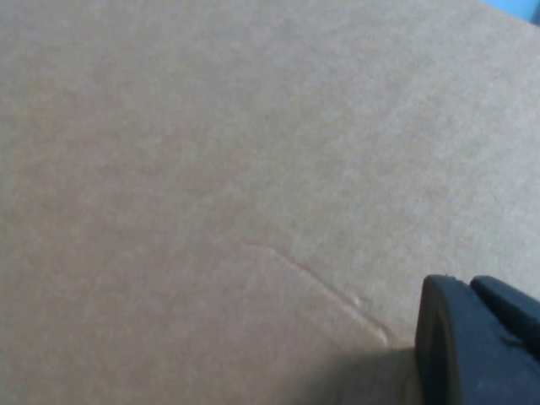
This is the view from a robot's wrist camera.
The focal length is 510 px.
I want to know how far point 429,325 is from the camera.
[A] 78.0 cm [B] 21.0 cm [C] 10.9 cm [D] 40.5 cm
C

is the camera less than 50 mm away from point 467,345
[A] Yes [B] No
B

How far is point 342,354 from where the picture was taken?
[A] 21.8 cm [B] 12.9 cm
B

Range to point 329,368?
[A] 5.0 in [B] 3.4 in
A

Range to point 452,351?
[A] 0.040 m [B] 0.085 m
B

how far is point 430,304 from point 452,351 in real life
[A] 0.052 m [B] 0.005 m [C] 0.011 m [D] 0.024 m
D

